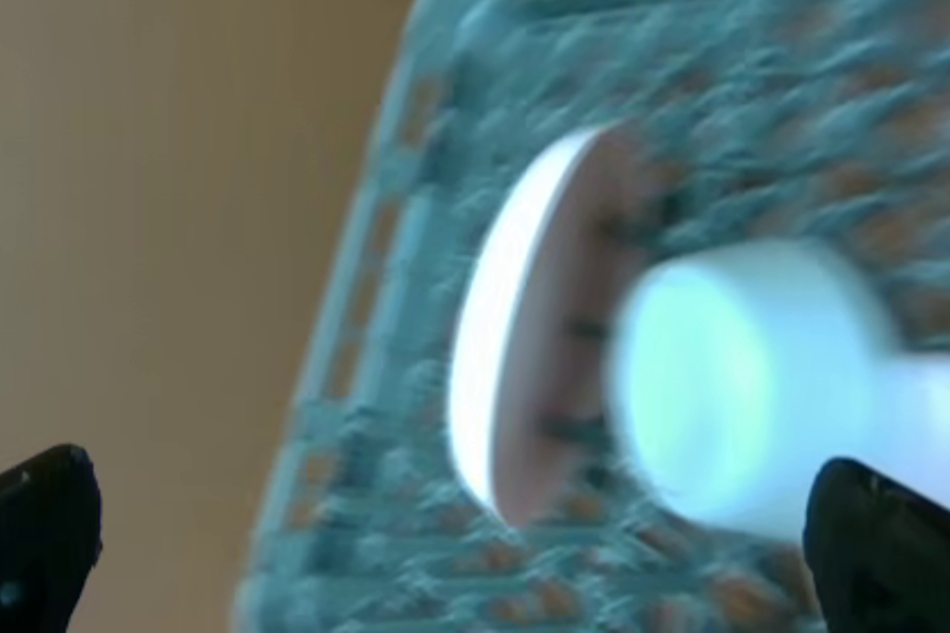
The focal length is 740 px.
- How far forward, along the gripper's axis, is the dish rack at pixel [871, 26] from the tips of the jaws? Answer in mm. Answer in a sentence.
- The dish rack lies ahead of the gripper tips, along the gripper axis, by 288 millimetres.
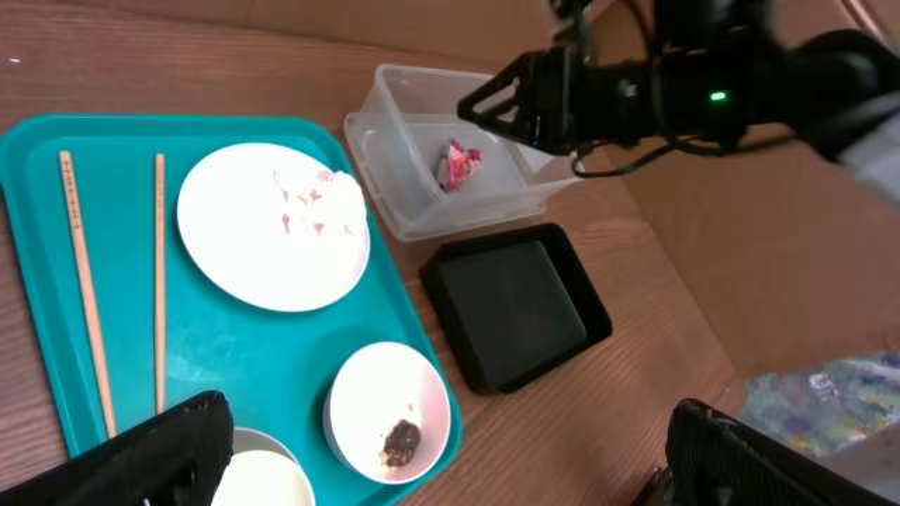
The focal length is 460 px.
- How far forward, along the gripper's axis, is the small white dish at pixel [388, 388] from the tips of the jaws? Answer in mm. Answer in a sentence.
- The small white dish at pixel [388, 388] lies ahead of the gripper tips, along the gripper axis, by 272 millimetres.
